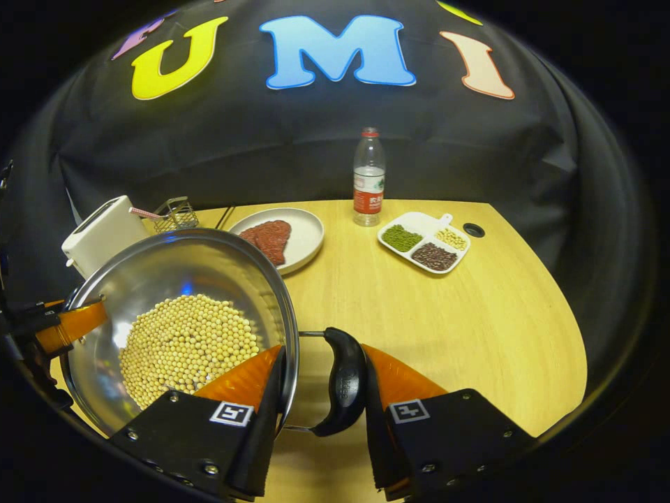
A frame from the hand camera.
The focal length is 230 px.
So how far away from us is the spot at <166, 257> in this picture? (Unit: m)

0.195m or so.

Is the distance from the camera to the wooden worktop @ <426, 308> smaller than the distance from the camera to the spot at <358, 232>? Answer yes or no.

Yes.

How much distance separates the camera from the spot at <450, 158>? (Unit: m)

The spot at <450, 158> sits about 0.463m away.

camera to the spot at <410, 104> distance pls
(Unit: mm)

It's 389mm away.

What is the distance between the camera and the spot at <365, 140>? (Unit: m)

0.366m or so.

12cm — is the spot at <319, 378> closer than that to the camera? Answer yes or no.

No.

